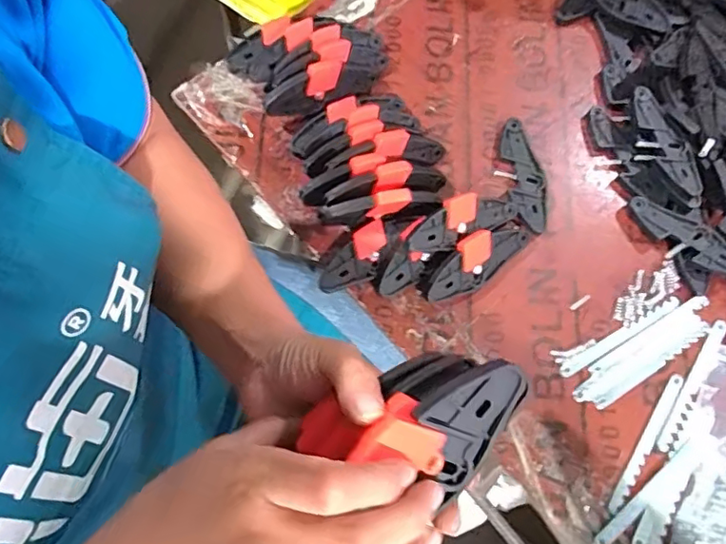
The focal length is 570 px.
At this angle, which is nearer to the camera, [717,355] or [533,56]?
[717,355]

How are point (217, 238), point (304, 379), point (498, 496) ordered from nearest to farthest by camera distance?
point (304, 379) → point (217, 238) → point (498, 496)

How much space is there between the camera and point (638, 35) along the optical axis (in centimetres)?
67.6

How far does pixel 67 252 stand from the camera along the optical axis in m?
0.248

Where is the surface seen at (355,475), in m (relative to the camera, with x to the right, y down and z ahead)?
(-0.003, 0.083, 0.234)

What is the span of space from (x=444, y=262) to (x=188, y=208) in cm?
26.3

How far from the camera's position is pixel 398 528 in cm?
23.5

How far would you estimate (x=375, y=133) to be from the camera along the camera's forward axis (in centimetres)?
57.7

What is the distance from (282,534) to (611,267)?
0.487m

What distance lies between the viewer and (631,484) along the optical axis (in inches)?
21.25

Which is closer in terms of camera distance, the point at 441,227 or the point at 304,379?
the point at 304,379

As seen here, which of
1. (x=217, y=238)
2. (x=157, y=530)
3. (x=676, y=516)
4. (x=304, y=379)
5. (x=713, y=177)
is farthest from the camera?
(x=713, y=177)

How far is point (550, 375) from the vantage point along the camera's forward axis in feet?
1.847

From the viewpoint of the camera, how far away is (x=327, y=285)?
550 mm

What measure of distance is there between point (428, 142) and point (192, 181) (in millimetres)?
290

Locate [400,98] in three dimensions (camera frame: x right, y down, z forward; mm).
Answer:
(41, -194, 638)

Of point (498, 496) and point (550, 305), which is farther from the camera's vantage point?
point (498, 496)

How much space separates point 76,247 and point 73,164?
38 mm

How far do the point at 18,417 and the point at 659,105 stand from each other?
2.178 feet

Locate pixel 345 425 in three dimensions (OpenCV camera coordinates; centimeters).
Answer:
(-0.8, 7.5, 27.7)

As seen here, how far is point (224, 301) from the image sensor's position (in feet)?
1.193

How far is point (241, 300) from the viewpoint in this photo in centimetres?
36.2
